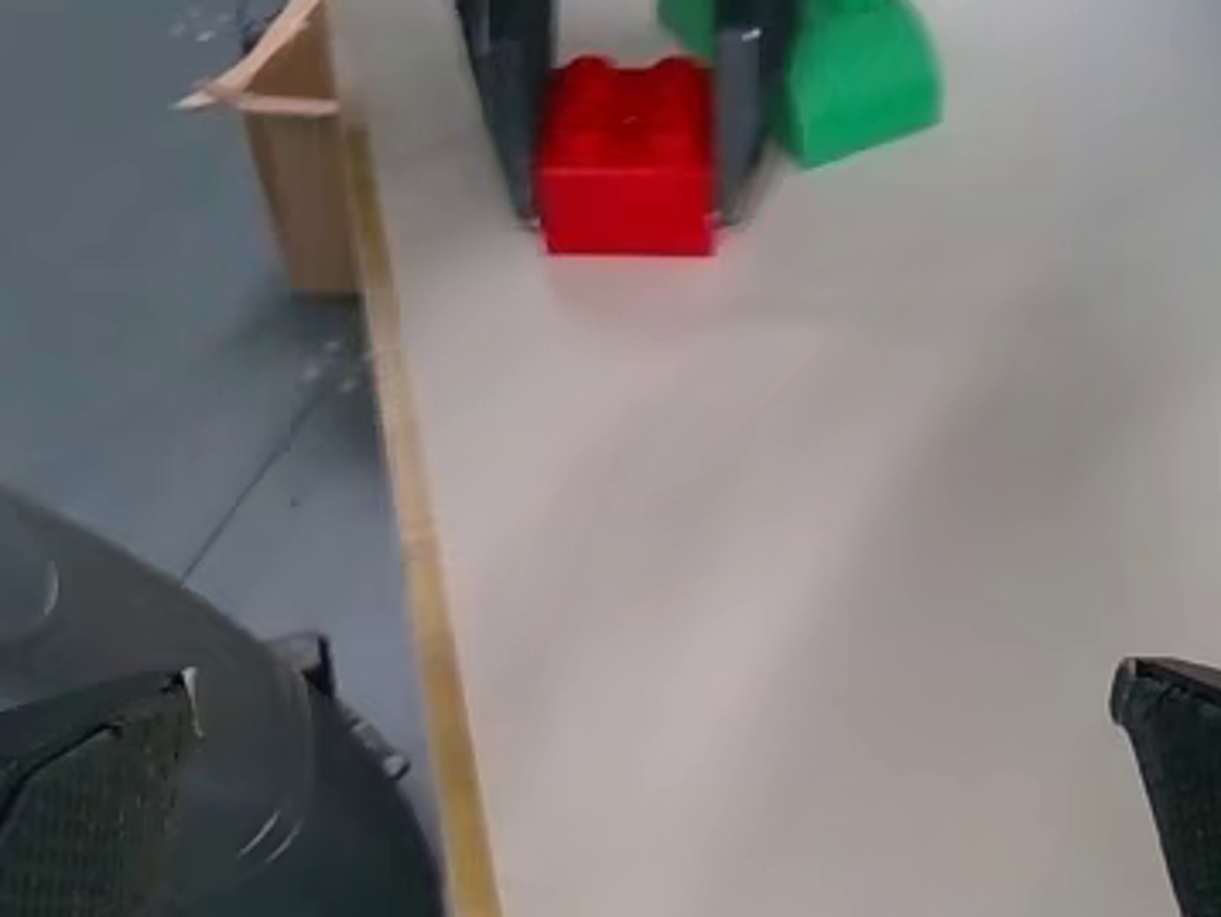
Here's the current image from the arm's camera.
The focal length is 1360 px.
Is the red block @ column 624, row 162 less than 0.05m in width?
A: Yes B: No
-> A
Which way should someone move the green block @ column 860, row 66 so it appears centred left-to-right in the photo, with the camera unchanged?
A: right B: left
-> B
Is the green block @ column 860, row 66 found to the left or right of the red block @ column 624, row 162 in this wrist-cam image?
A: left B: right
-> B
